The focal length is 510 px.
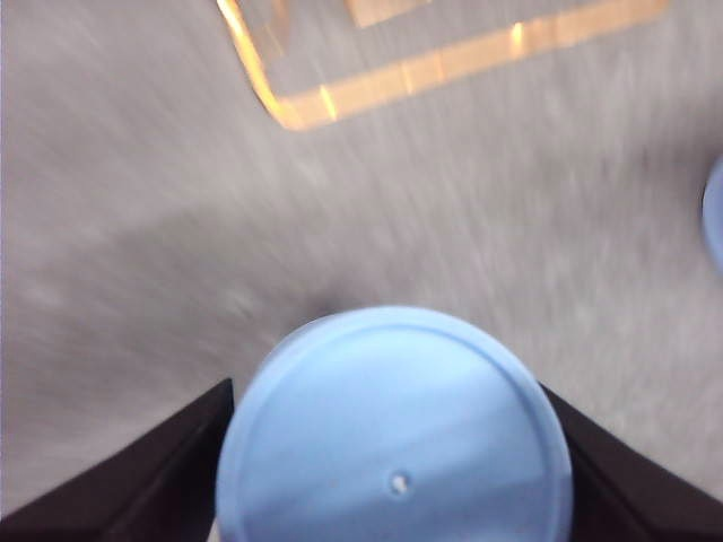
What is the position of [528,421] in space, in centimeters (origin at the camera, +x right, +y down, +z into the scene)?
(2.6, 2.6, 8.8)

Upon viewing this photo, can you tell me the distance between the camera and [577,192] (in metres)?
0.262

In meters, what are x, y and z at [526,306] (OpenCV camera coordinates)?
(0.074, 0.018, 0.251)

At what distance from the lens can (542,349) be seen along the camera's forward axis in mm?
249

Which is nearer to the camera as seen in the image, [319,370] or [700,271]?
[319,370]

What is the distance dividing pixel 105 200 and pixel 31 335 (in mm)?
64

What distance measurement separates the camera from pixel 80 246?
221mm

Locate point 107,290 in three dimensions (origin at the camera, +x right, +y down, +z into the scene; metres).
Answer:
(-0.115, 0.009, 0.221)

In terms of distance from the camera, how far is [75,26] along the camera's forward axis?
0.231 m

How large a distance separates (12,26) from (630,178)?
303mm

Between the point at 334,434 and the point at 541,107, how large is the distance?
23.1cm

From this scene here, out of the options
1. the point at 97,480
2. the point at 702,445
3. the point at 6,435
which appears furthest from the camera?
the point at 702,445

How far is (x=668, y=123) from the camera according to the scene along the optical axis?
275 millimetres

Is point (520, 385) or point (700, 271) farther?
point (700, 271)

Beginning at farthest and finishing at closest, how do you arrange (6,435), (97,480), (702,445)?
1. (702,445)
2. (6,435)
3. (97,480)

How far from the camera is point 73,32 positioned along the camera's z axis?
0.231 meters

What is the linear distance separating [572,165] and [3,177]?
10.36 inches

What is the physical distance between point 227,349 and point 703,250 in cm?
24.4

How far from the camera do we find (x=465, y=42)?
0.261 m

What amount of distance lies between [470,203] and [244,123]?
114 mm

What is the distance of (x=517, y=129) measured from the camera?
0.856 ft

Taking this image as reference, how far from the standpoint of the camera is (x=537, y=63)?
0.875ft

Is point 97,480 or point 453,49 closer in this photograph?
point 97,480
